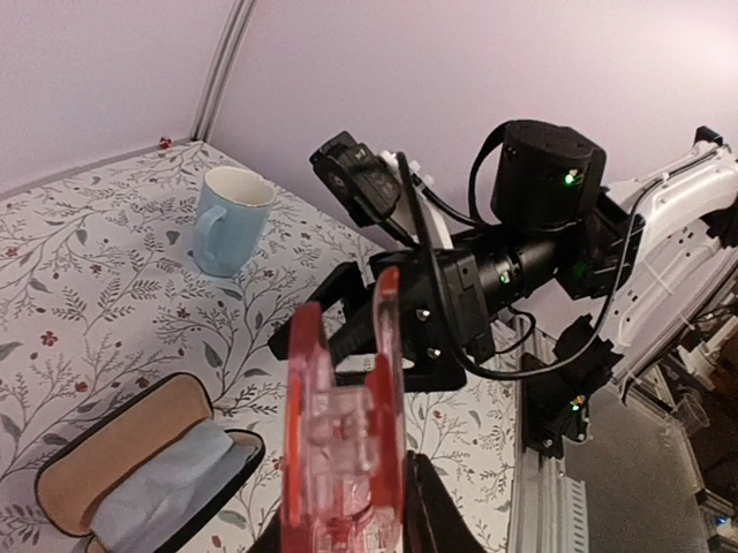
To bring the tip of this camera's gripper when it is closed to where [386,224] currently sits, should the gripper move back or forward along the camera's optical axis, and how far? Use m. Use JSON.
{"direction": "forward", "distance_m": 0.125}

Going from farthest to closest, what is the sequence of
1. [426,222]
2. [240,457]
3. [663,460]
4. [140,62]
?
1. [663,460]
2. [140,62]
3. [240,457]
4. [426,222]

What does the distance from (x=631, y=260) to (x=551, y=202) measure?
0.11 m

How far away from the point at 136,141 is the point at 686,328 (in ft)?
3.54

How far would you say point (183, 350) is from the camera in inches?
13.48

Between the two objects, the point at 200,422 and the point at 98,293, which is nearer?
the point at 200,422

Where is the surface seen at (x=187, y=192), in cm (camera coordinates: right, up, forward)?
(-26.9, 11.8, 54.5)

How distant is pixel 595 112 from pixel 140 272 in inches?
26.62

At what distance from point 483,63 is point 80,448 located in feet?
2.23

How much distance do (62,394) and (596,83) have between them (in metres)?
0.77

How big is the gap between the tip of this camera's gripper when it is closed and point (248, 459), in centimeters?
20.0

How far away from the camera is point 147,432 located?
240 mm

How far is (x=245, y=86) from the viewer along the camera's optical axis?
2.251 ft

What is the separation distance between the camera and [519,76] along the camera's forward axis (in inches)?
21.13

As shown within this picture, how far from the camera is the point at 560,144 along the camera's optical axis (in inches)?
8.16

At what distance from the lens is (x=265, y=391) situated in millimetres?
353

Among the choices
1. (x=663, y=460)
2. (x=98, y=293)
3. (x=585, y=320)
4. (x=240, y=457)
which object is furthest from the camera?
(x=663, y=460)

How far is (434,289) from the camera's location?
0.18 meters

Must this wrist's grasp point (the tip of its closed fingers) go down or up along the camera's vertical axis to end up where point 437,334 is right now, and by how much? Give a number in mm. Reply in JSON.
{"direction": "up", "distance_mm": 22}

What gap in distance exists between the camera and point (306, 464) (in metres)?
0.07

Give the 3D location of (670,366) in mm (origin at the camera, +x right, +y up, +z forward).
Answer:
(949, -298, 949)

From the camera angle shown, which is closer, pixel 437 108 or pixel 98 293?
pixel 98 293

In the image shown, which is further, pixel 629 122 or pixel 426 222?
pixel 629 122

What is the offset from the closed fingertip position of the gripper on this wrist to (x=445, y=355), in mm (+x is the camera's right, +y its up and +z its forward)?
(39, 11, 93)

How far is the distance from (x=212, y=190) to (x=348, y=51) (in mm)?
400

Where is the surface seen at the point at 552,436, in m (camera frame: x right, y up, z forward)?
(0.256, -0.225, 0.465)

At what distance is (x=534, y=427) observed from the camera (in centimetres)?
46.5
